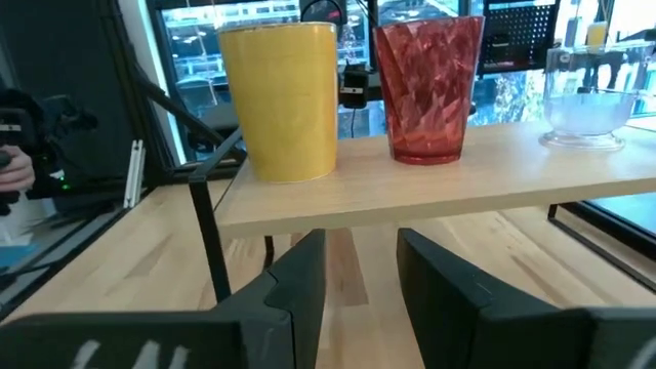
[request] With 0.1 meters more along my pointing direction, would I still be short of the red translucent cup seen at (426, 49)? True or false?
[reply] true
[request] In the gripper's own coordinates, how far up or down is the red translucent cup from its approach axis, in meters? No need to be exact.
[reply] Move 0.06 meters up.
[request] How far is the red translucent cup laterally from where the fingertips are, in meters? No need to be exact.
[reply] About 0.06 meters right, I think.
